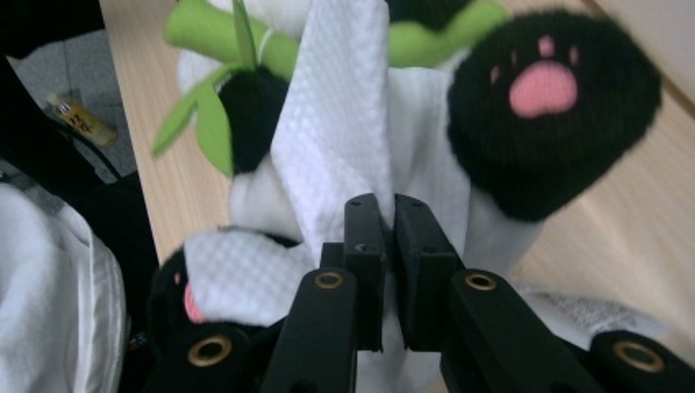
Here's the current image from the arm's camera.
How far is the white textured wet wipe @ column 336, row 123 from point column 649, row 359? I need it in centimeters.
8.6 centimeters.
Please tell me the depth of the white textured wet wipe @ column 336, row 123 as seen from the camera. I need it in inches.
4.2 inches.
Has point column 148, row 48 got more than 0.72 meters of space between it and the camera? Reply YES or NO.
NO.
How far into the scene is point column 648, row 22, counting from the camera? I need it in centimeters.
21.3 centimeters.
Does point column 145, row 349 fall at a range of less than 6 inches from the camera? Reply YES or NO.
NO.
